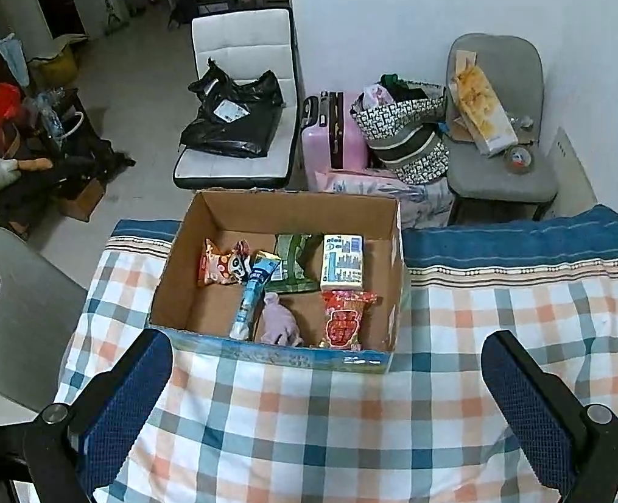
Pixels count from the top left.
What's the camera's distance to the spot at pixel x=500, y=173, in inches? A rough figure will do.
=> I'd say 44 inches.
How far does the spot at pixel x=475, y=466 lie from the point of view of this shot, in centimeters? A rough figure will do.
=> 42 centimeters from the camera.
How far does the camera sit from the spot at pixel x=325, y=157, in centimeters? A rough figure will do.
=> I'd say 127 centimeters.
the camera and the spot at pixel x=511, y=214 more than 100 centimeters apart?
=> yes
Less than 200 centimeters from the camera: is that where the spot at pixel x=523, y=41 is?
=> yes
